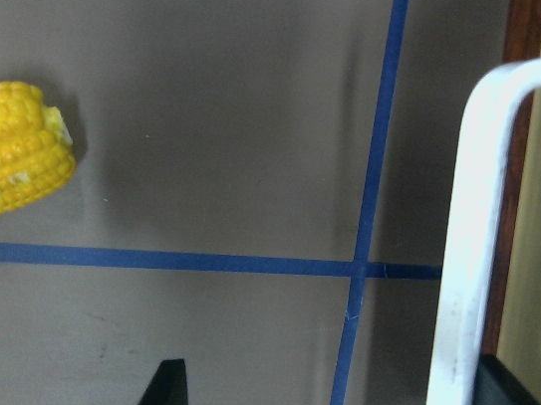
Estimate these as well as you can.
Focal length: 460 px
Input: Pick the farther one: point [93, 297] or point [457, 251].
Output: That's point [93, 297].
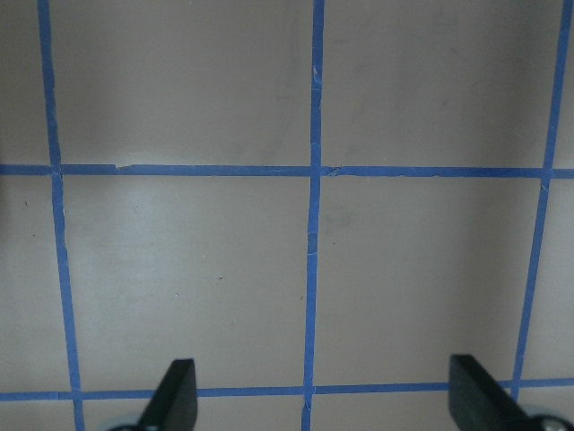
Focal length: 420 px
Input: Pick the farther one: point [531, 349] or point [361, 58].
Output: That's point [531, 349].
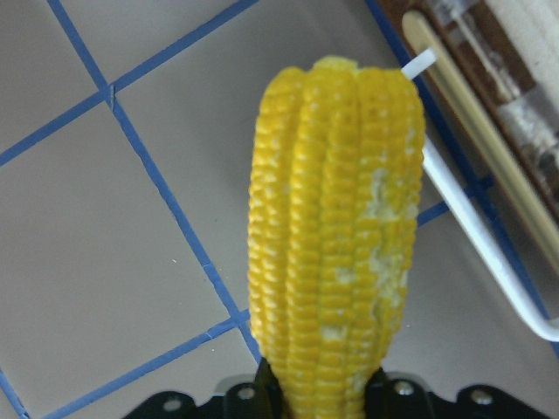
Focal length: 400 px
Input: Pick the farther one: point [101, 326] or point [389, 397].
Output: That's point [101, 326].
